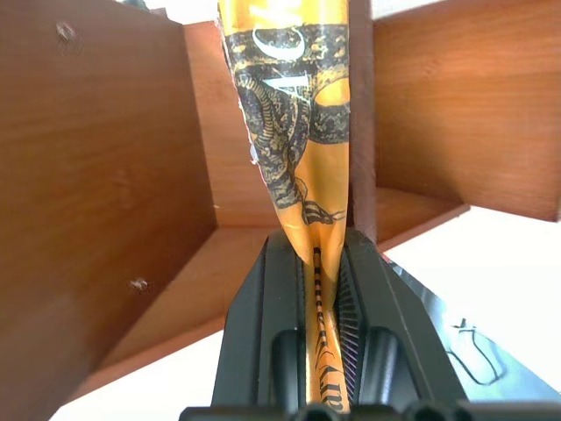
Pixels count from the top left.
viewer distance to the spot at 337,388 (millimetres) = 82
depth of the spot at 549,138 (millimetres) = 235
distance the spot at 396,301 to the spot at 337,388 (millimetres) = 30
the spot at 502,80 depth estimate (millimetres) = 250
the spot at 464,39 or the spot at 396,301 in front = spot at 396,301
depth of the spot at 517,69 (millimetres) = 240
3D dist the spot at 517,69 to the spot at 464,39 (millimetres) = 48
